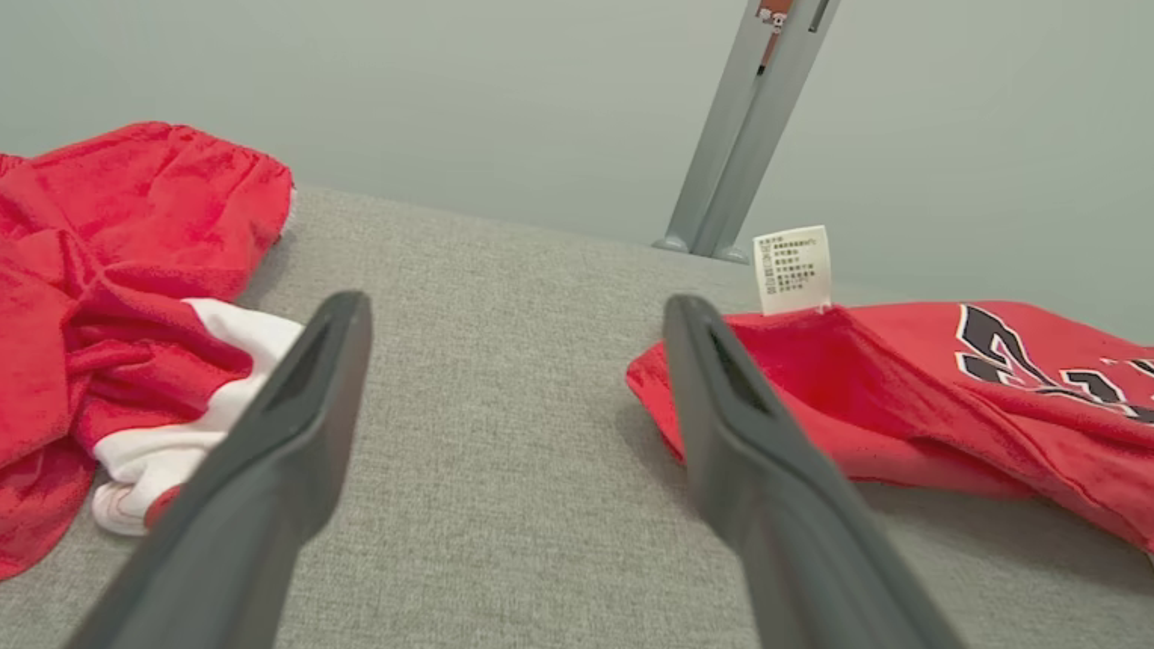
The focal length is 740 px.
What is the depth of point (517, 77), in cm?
68.1
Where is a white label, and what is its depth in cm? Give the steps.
Position in the image: (792, 251)
Opposite edges: (788, 231), (798, 309)
Apparent span = sqrt((798 - 788)^2 + (309 - 231)^2) = 79 px
Physical span ≈ 2.9 cm
Depth = focal length * physical span / apparent span = 740 * 2.9 / 79 = 27.2 cm
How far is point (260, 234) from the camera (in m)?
0.299
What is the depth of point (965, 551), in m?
0.262
